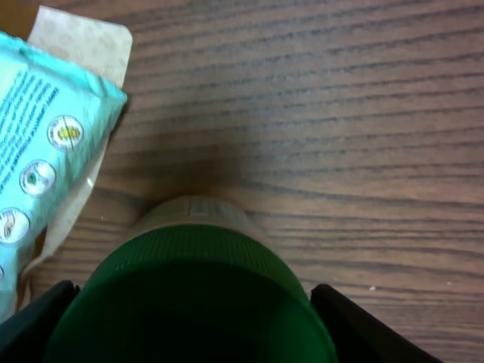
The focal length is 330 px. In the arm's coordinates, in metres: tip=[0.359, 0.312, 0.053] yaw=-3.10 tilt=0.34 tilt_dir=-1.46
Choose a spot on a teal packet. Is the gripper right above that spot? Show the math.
Teal packet: pixel (4, 117)
Where the gripper would land: (208, 243)
Gap right in the image: about -0.074 m
Gap up in the image: about 0.055 m
Image right, in the arm's axes = (cos(yaw), sin(yaw)) = (cos(-3.10), sin(-3.10)) = (-0.999, -0.042)
Image up, in the arm's axes = (-sin(yaw), cos(yaw)) = (0.042, -0.999)
Move = gap right * image right + gap up * image up = -0.074 * (-0.999, -0.042) + 0.055 * (0.042, -0.999) = (0.076, -0.052) m
Goal = tip + move = (0.359, 0.312) + (0.076, -0.052) = (0.435, 0.260) m
Length of the move = sqrt(0.076^2 + (-0.052)^2) = 0.092 m
Lined up (within 0.02 m)? 0.092 >= 0.02, so no
